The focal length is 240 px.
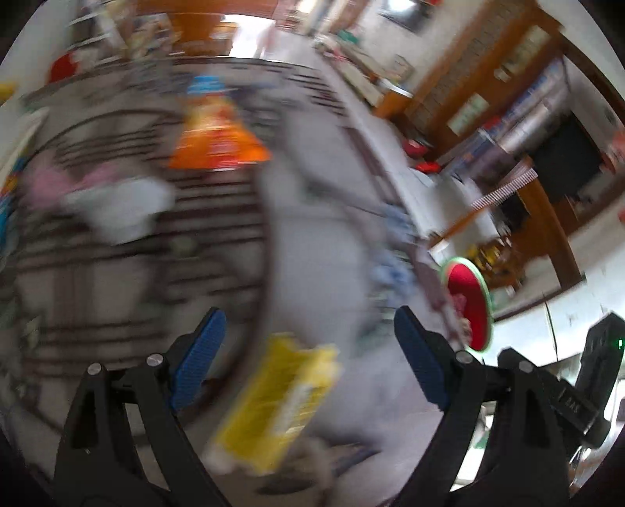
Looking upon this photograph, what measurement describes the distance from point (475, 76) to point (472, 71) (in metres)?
0.062

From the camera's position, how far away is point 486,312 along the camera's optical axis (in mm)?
492

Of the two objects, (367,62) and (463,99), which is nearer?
(463,99)

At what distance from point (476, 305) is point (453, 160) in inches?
71.82

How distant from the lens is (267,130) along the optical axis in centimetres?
32.8

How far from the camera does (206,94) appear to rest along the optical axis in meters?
0.226

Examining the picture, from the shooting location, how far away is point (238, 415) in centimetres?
14.7

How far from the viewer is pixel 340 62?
2.462m

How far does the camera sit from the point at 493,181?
105.52 inches

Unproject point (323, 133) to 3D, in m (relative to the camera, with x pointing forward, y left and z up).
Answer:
(0.375, -0.021, 0.188)

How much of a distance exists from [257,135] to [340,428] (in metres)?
0.375

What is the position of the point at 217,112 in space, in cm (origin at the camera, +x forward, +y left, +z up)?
(22.9, 10.7, 15.2)

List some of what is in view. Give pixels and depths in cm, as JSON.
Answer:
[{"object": "yellow packet", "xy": [277, 401], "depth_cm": 14.4}, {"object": "orange snack bag", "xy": [218, 144], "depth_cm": 24.0}, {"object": "marble-patterned table", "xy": [312, 218], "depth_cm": 28.1}]

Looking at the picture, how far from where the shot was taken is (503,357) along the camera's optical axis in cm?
15.0

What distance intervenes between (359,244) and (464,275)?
1.390 ft

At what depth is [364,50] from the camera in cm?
249.8

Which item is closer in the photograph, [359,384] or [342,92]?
[359,384]

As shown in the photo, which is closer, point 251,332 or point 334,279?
point 251,332
